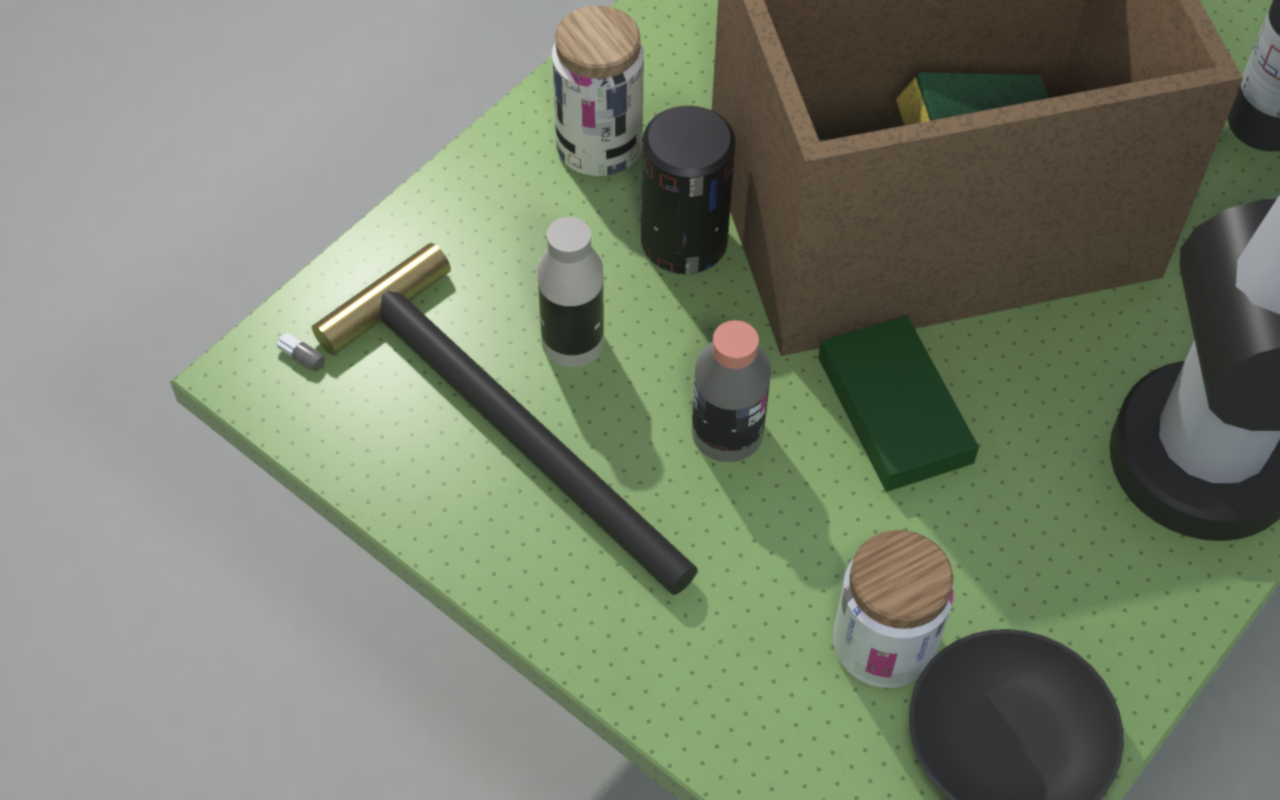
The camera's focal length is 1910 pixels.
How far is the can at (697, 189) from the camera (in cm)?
137.3
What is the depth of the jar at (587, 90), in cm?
141.1
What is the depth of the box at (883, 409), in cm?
139.4
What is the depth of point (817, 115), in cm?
147.6
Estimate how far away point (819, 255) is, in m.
1.302
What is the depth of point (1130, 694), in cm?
125.4
